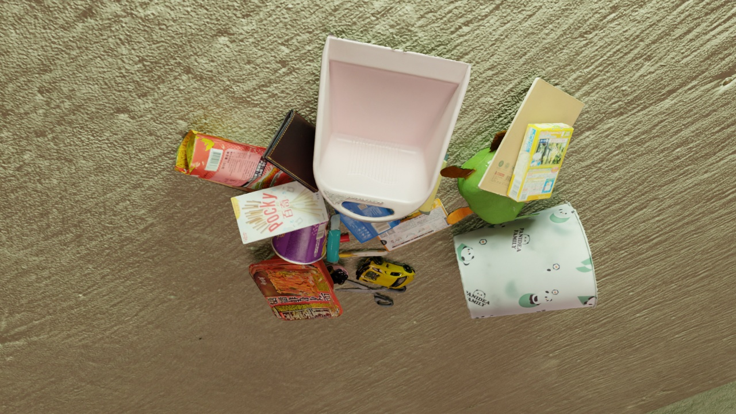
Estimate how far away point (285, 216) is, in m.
0.924
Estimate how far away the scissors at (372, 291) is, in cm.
129.0
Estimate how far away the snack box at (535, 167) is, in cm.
93.9
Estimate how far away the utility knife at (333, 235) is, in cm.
107.4
